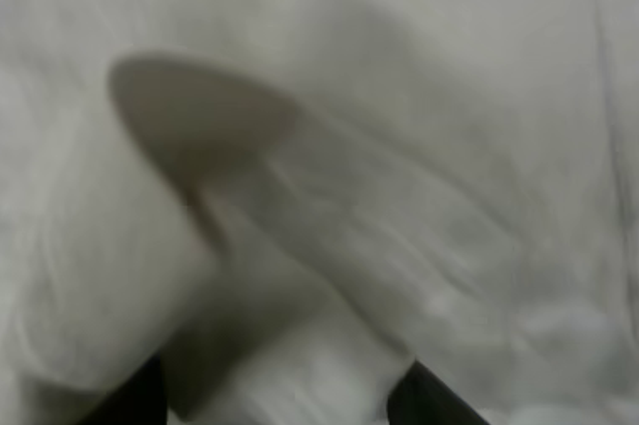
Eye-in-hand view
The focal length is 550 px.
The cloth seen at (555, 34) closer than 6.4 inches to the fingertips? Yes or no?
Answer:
yes
